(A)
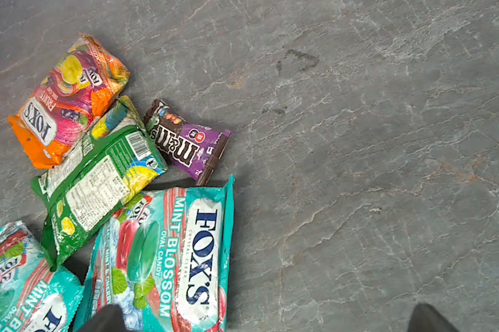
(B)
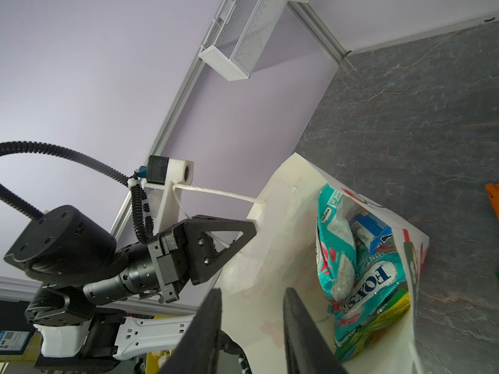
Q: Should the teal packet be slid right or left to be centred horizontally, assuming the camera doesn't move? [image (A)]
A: right
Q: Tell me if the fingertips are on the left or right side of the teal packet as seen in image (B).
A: left
